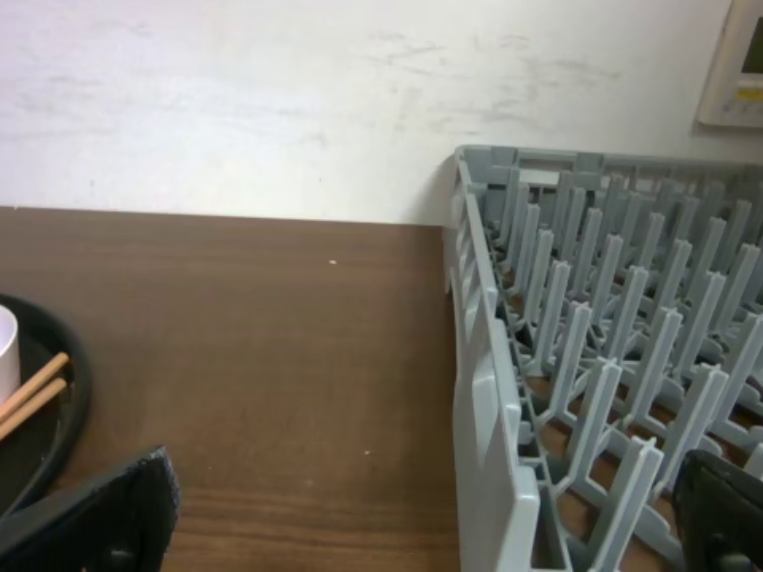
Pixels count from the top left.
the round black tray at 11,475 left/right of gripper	left
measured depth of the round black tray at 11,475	11 inches
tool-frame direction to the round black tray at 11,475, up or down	down
